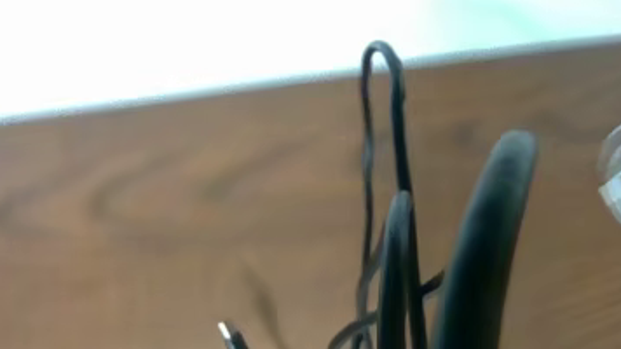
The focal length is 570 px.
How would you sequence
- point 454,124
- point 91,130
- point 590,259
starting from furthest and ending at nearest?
point 91,130, point 454,124, point 590,259

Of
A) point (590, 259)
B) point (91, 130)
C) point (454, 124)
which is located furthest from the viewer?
point (91, 130)

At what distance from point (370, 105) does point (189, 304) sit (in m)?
0.236

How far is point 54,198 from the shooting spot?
0.543m

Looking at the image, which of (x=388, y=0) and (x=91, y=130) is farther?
(x=91, y=130)

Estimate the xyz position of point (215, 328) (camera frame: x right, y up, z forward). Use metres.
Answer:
(-0.077, -0.128, 0.475)

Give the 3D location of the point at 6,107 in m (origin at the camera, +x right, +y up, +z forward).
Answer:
(-0.277, 0.060, 0.564)

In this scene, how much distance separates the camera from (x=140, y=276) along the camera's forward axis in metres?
0.503

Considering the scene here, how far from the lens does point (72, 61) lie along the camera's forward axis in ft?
1.645

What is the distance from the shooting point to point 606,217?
448 mm

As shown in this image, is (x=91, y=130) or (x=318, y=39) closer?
(x=318, y=39)

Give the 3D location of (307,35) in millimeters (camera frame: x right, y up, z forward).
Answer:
(0, 114, 480)

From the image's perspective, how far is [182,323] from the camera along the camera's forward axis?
0.482 metres

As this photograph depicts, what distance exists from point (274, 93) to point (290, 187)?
9.4 cm

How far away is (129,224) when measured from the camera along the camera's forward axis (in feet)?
1.709

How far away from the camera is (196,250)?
1.648 feet

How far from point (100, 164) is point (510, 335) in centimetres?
39.3

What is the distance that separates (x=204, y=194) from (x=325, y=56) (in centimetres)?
16.2

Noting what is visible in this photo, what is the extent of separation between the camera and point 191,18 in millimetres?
455

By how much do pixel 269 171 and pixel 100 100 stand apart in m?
0.177

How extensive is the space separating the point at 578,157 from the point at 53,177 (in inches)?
18.62

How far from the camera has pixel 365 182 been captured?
0.496 metres

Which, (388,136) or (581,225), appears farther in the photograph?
(388,136)
